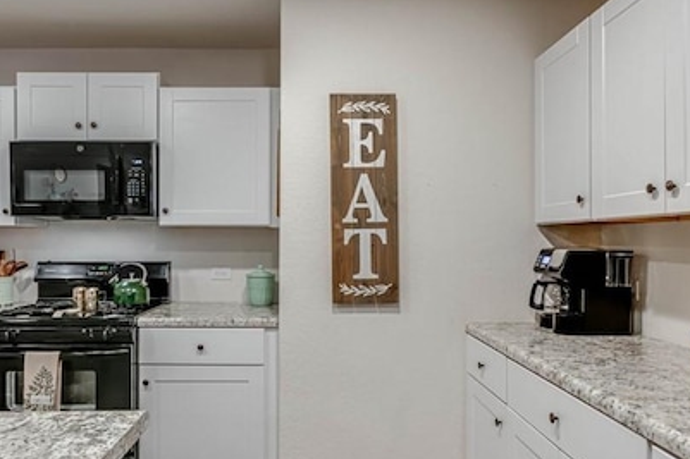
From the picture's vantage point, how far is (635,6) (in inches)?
75.6

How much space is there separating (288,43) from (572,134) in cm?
136

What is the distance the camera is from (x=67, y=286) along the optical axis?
3449 millimetres

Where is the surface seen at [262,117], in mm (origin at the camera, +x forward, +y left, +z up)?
(3189, 467, 625)

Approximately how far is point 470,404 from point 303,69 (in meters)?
1.79

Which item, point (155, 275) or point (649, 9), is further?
point (155, 275)

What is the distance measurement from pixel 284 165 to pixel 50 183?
1.40 metres

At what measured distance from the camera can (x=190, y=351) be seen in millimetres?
2870

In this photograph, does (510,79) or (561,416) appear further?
(510,79)

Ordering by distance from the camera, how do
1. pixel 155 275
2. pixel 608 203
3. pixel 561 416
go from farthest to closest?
pixel 155 275 → pixel 608 203 → pixel 561 416

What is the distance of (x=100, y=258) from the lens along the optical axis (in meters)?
3.53

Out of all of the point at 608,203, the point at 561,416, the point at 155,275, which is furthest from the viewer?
the point at 155,275

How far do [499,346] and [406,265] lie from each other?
0.64 meters

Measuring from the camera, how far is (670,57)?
1.73 m

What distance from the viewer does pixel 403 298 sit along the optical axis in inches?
109

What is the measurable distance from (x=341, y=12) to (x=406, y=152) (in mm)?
745

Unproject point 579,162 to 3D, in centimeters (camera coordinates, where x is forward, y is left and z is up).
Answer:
(232, -94, 27)

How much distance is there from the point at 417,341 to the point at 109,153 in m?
1.94

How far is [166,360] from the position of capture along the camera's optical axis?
286 cm

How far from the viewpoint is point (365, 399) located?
274 cm

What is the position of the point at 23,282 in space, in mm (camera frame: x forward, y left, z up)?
(3528, 2040, -339)

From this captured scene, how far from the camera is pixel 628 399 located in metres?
1.41

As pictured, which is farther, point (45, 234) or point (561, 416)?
point (45, 234)
